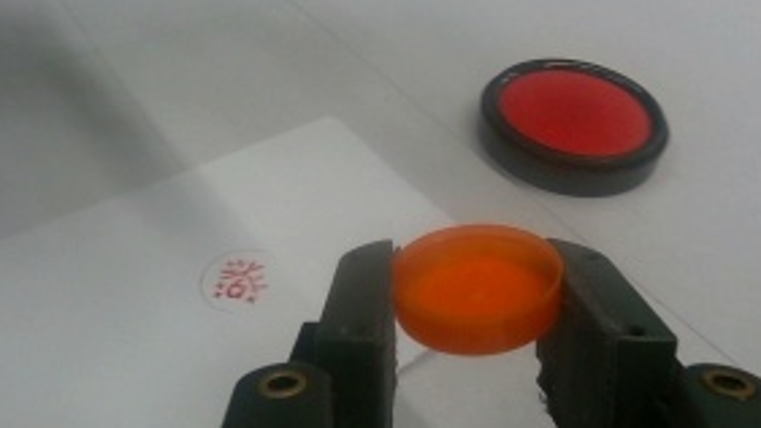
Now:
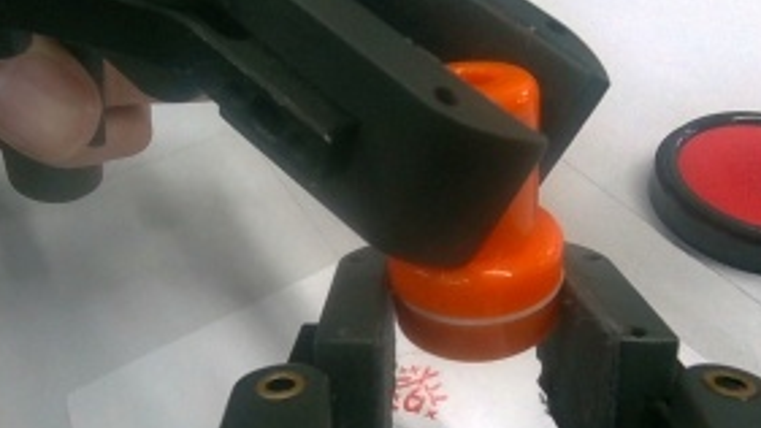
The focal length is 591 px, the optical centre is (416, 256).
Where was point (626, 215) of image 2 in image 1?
[454, 143]
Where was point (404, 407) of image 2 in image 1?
[228, 295]
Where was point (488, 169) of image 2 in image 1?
moved
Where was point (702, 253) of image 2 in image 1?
[514, 175]
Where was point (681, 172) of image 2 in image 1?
[501, 108]
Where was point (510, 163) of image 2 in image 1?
moved
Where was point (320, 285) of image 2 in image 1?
[160, 194]
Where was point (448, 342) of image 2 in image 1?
moved
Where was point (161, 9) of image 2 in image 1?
moved
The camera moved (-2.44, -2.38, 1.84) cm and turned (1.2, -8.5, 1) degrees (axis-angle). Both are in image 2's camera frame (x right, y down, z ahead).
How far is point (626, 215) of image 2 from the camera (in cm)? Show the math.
Same point in image 1: (454, 143)
Lens distortion: small
With the camera's turn undone = (454, 143) rotated by (-1.2, 8.5, -1) degrees = (541, 152)
Shift in x = 541 - 626 = -85 px
Pixels from centre = 541 - 416 = 125 px
Depth = (focal length × move right - pixels from centre × move ahead) / shift = (591 × (-2.44) - 125 × 1.84) / (-85) = (-1442.04 - 230) / (-85) = -1672.04 / (-85) = 19.7 cm
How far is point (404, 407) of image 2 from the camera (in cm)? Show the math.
Same point in image 1: (228, 295)
Lens distortion: small
With the camera's turn undone = (228, 295) rotated by (-1.2, 8.5, -1) degrees = (321, 308)
Shift in y = 308 - 407 = -99 px
Pixels from centre = 308 - 256 = 52 px
Depth = (focal length × move down - pixels from centre × move ahead) / shift = (591 × (-2.38) - 52 × 1.84) / (-99) = (-1406.58 - 95.68) / (-99) = -1502.26 / (-99) = 15.2 cm
